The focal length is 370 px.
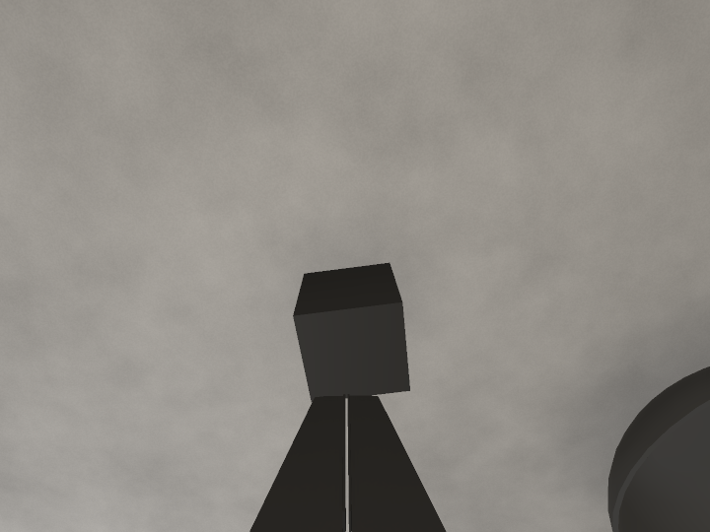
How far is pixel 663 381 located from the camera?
0.206 meters

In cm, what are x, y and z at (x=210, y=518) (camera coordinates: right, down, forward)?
(-9.2, 16.2, 23.6)

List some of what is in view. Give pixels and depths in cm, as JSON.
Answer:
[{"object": "block", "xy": [352, 332], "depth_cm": 14.1}]

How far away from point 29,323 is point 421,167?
0.203 meters

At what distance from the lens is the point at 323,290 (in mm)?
156

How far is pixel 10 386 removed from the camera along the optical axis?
0.640ft

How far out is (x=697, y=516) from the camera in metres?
0.226

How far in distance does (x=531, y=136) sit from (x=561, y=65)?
28mm

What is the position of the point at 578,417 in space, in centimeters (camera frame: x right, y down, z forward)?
(12.9, 8.8, 21.4)

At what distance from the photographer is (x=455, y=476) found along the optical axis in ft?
0.749

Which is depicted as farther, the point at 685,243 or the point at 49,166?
the point at 685,243

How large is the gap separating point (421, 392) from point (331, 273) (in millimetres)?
88

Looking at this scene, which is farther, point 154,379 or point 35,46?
point 154,379

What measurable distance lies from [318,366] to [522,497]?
0.186m

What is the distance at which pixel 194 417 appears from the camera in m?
0.206

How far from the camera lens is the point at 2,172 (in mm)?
155

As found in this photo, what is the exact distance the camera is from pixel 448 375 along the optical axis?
0.200 m

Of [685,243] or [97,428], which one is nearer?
[685,243]
